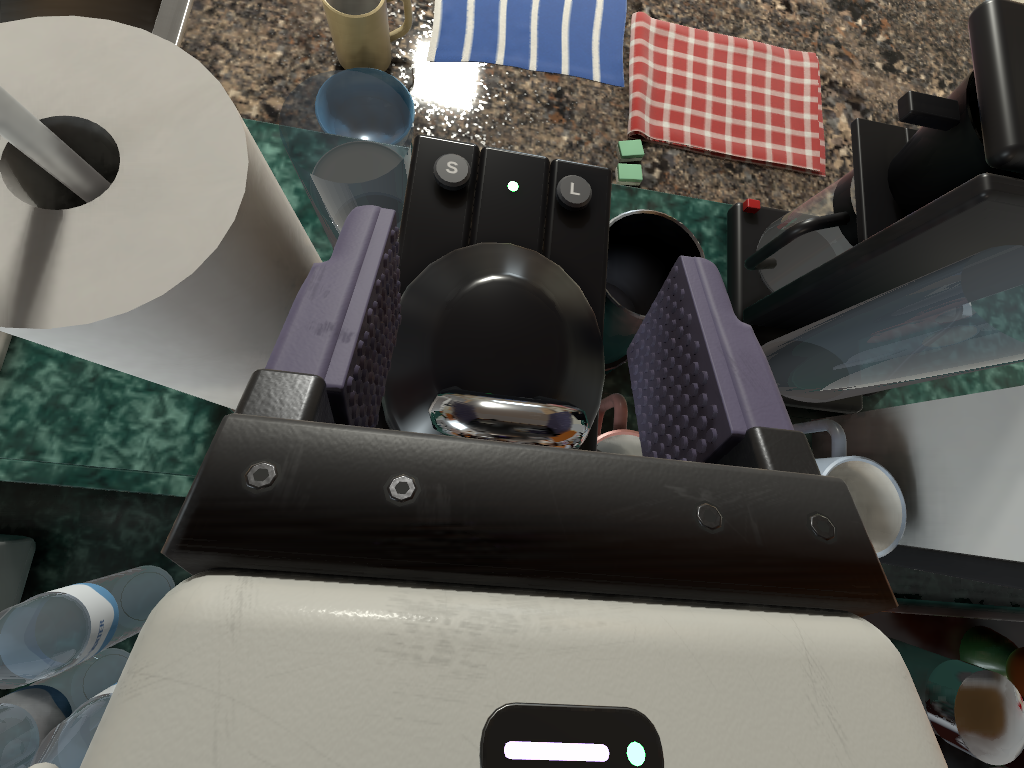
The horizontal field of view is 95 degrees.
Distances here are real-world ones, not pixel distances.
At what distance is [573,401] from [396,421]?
8.0 cm

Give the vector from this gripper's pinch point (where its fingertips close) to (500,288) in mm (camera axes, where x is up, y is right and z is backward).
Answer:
(17, -9, -83)

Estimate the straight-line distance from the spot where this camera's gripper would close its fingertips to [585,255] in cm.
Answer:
14.6

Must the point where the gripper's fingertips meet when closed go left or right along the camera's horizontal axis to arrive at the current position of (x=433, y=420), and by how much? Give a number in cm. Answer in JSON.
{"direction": "left", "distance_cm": 2.8}

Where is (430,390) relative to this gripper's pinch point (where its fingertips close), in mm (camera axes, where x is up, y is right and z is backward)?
(-28, -39, -74)

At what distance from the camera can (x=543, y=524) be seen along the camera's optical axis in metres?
0.063

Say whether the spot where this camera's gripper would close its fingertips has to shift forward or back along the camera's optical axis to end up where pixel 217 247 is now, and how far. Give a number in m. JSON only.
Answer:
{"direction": "forward", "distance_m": 0.052}

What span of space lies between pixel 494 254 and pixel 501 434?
0.406 ft

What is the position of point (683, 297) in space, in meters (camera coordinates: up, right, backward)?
(0.021, 0.041, -0.113)

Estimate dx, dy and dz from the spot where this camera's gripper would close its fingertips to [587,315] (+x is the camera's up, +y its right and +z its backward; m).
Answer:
(0.008, 0.033, -0.103)

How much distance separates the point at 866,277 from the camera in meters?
0.384

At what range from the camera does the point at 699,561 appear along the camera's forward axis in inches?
2.50

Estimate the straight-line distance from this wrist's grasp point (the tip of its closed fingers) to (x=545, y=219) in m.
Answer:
0.155

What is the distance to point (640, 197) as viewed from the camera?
1.804ft

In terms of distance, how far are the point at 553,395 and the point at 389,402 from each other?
0.074 m

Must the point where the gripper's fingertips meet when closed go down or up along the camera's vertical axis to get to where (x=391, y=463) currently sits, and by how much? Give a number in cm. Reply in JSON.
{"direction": "down", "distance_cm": 3.6}

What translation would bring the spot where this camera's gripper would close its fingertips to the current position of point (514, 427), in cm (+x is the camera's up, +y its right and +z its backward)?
(-3.7, -0.4, -0.2)

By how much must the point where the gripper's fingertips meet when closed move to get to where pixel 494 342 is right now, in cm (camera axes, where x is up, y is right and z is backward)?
(-0.8, -1.2, -7.5)

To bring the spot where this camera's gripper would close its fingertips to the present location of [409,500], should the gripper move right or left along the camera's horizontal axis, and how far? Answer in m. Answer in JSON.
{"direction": "left", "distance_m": 0.018}

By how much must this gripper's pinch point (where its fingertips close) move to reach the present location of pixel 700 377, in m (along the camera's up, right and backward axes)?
(-0.024, 0.035, 0.030)
